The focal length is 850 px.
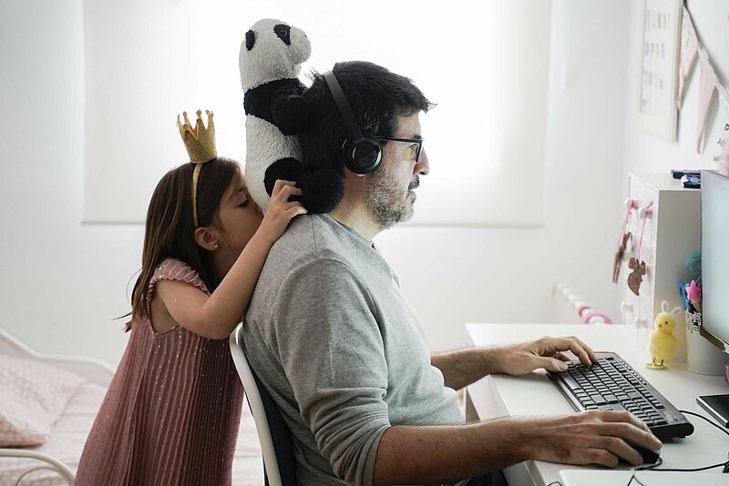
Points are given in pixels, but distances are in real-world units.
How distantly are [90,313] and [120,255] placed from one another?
26cm

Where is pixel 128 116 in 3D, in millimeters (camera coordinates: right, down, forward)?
(-859, -462, 3074)

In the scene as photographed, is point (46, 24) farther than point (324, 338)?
Yes

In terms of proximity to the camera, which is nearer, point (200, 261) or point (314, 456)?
point (314, 456)

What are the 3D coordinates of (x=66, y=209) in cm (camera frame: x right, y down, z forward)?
(-112, -13, 320)

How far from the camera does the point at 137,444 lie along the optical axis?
1623 mm

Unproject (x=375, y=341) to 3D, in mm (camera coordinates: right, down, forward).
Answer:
(17, 151, 1295)

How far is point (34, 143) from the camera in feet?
10.3

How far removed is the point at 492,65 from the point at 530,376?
1643mm

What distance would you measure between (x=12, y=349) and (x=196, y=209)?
4.88 ft

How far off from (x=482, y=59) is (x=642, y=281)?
4.61 ft

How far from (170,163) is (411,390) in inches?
76.1

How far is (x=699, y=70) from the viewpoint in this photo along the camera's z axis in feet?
7.06

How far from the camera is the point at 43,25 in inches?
122

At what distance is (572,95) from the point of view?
307cm

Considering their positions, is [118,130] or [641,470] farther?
[118,130]

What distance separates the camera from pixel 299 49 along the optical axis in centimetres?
150

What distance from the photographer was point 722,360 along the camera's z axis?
65.8 inches

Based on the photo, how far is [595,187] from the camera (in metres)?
3.12

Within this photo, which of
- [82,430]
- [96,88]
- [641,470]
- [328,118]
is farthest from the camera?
[96,88]

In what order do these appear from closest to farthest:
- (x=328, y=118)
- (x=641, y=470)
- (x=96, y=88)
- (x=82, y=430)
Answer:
(x=641, y=470), (x=328, y=118), (x=82, y=430), (x=96, y=88)

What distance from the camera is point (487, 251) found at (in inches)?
126

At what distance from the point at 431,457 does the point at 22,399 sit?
60.6 inches
